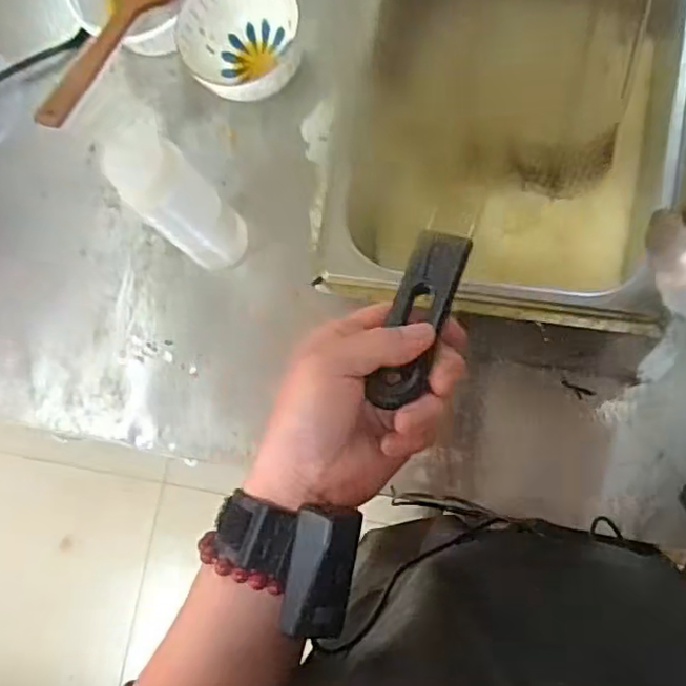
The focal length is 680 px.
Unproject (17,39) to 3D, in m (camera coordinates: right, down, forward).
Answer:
(-0.425, -0.388, 1.057)

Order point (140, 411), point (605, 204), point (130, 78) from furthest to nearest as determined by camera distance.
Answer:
point (130, 78)
point (140, 411)
point (605, 204)

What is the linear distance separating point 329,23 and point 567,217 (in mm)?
402

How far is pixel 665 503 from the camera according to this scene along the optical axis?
0.62 m

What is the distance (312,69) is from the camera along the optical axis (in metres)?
0.86

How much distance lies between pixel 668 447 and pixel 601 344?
121 mm

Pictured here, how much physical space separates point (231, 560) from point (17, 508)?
158.3 centimetres

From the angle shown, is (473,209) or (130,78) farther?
(130,78)

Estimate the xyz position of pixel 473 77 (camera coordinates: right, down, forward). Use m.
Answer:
(0.120, -0.229, 0.649)

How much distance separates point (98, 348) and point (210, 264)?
162mm

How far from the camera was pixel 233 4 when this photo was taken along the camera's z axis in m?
0.81

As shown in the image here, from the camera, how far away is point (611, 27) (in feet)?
1.99

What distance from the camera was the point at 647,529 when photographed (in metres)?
0.63

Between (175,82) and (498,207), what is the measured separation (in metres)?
0.48

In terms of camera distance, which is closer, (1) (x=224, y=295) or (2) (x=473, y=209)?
(2) (x=473, y=209)

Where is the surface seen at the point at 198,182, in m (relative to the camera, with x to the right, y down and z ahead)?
(-0.125, -0.135, 0.664)

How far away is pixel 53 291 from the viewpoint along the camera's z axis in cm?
84.2

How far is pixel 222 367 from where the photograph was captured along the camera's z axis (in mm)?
763

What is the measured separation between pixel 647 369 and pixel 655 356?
14 millimetres

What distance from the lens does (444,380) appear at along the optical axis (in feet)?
1.22

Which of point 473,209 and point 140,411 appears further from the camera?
point 140,411

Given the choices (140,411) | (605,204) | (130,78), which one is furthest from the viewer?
(130,78)

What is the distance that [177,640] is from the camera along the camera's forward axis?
1.192 ft
